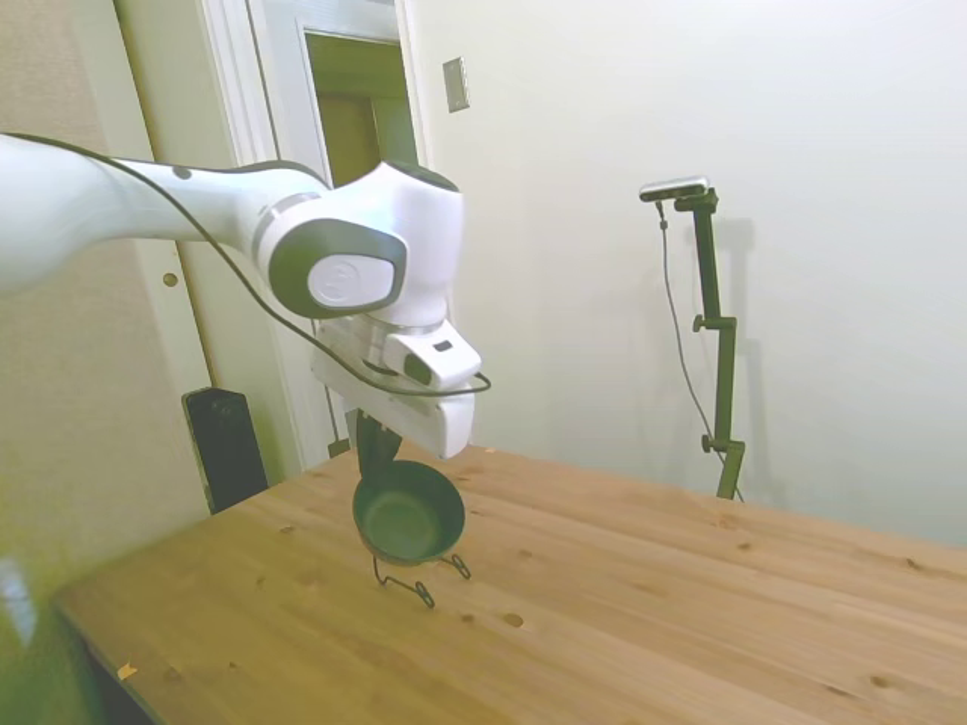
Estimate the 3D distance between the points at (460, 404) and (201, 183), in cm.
29.0
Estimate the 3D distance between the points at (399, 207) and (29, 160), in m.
0.240
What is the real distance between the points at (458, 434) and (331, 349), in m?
0.171
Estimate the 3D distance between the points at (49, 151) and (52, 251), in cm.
6.8
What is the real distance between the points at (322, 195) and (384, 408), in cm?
22.2
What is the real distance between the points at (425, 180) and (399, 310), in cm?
11.4
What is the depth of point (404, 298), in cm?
52.4
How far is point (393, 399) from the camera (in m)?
0.594
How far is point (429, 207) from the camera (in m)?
0.490
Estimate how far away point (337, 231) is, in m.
0.453
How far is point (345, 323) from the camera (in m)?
0.617
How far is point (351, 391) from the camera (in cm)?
63.0
